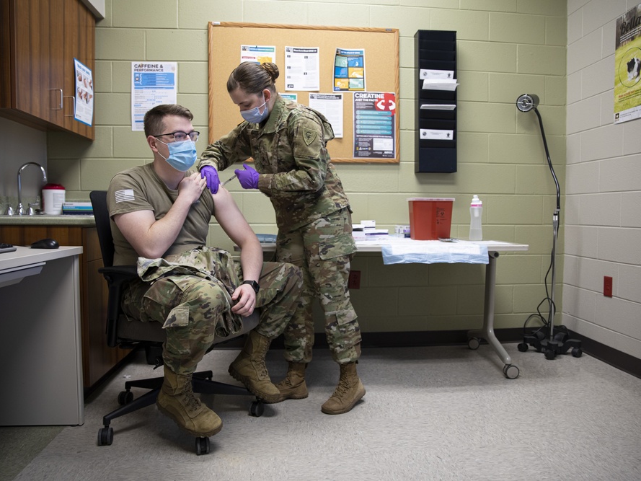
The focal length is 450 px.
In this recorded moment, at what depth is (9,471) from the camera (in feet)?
4.75

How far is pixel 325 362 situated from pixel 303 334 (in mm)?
549

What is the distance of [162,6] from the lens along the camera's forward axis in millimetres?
2601

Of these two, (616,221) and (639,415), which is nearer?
(639,415)

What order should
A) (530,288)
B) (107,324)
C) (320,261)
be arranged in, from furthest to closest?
(530,288)
(320,261)
(107,324)

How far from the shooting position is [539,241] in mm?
2881

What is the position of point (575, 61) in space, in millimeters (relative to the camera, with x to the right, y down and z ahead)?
(1583, -1109, 2759)

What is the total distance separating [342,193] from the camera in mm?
2057

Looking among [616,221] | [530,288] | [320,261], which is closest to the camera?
[320,261]

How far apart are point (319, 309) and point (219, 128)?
1238 millimetres

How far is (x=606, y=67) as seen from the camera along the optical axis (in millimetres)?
2497

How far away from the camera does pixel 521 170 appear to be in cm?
284

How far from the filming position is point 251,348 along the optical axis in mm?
1860

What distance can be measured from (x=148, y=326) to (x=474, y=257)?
4.87 ft

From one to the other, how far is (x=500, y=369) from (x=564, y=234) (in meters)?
1.07

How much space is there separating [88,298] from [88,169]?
1008mm

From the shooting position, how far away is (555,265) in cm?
279

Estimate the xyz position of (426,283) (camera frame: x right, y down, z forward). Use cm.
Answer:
(67, 27, 284)

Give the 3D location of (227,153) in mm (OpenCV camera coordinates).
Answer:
(-437, -407, 2116)

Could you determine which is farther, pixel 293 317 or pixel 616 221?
pixel 616 221

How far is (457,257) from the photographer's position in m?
2.17

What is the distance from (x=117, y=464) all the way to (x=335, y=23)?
2.48 metres

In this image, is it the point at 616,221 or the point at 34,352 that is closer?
the point at 34,352
